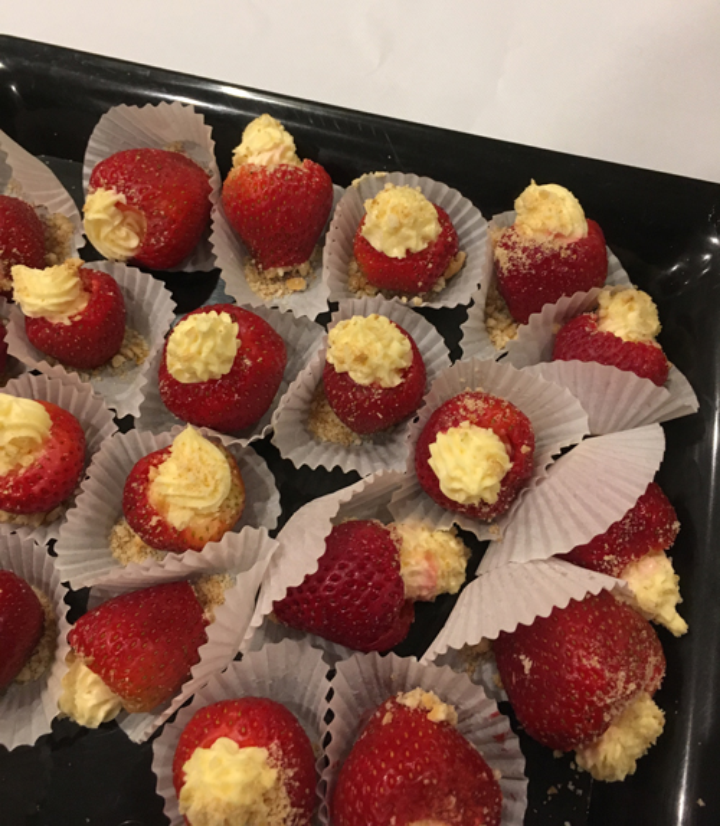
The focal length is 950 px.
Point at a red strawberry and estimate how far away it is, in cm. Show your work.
Pixel: (353, 590)
Opposite edges: (326, 638), (388, 530)
Size in the image = √((388 - 326)² + (638 - 530)²) = 125 px
Real size ≈ 3.7 cm
Depth = focal length · real size / size in the image = 950 · 3.7 / 125 = 28.1 cm
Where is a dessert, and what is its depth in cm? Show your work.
Pixel: (586, 682)
Opposite edges: (546, 618), (635, 767)
Size in the image = √((635 - 546)² + (767 - 618)²) = 174 px
Real size ≈ 5.1 cm
Depth = focal length · real size / size in the image = 950 · 5.1 / 174 = 27.8 cm
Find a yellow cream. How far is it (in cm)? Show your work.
Pixel: (190, 479)
Opposite edges: (172, 524), (206, 439)
Size in the image = √((206 - 172)² + (524 - 439)²) = 92 px
Real size ≈ 2.8 cm
Depth = focal length · real size / size in the image = 950 · 2.8 / 92 = 28.9 cm
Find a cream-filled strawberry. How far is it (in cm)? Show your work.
Pixel: (185, 494)
Opposite edges: (133, 530), (234, 458)
Size in the image = √((234 - 133)² + (530 - 458)²) = 124 px
Real size ≈ 3.8 cm
Depth = focal length · real size / size in the image = 950 · 3.8 / 124 = 29.1 cm
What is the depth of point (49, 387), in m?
0.316
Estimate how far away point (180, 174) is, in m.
0.330
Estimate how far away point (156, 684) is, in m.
0.276
